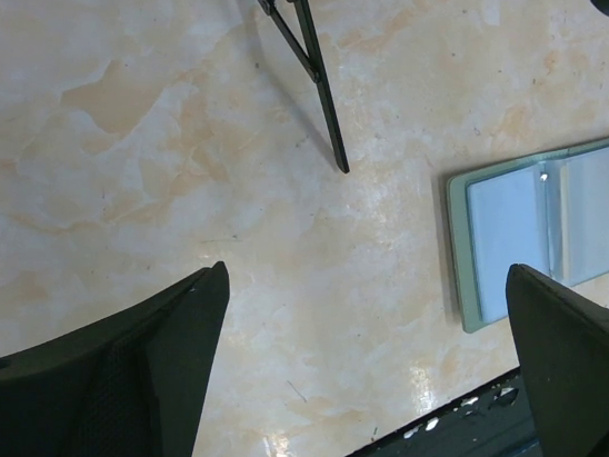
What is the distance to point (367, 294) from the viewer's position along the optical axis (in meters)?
0.289

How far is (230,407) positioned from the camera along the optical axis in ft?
0.918

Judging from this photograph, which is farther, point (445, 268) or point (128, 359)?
point (445, 268)

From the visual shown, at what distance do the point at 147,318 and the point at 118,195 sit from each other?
0.151 m

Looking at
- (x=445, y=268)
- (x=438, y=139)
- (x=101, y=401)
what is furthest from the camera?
(x=445, y=268)

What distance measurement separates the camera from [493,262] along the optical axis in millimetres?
299

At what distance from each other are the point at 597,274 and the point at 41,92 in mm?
363

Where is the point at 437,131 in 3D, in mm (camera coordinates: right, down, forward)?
(80, -58, 280)

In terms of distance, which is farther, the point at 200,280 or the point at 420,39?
the point at 420,39

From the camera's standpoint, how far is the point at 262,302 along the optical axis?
0.272 meters

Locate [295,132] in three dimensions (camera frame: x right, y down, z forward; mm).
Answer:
(-4, -51, 257)

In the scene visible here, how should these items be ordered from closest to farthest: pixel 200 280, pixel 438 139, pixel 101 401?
pixel 101 401 → pixel 200 280 → pixel 438 139

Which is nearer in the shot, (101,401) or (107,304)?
(101,401)

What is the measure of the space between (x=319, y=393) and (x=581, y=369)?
8.70 inches

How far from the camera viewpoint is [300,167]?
0.262 meters

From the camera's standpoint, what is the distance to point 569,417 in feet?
0.317

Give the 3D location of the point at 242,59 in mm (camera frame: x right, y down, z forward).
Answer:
(-30, -84, 242)

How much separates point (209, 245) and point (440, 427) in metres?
0.204

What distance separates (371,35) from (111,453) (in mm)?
234

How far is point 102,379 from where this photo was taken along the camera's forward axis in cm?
8.6

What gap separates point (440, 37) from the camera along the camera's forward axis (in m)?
0.269

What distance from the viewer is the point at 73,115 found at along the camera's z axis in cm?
22.8

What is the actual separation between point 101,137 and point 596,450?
226 millimetres
